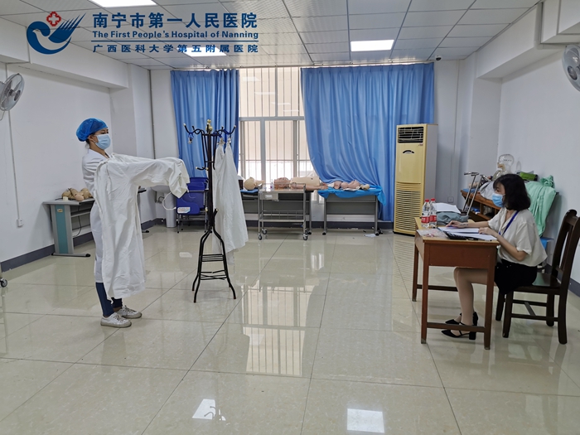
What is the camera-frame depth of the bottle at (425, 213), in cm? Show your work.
Edges: (426, 199), (424, 227)
Actual size across the view: about 23.0 cm
Size in the image = sqrt((426 - 424)^2 + (227 - 199)^2) = 28 px
Focal length: about 450 px
Distance = focal length * actual size / size in the image = 450 * 23.0 / 28 = 369.6 cm
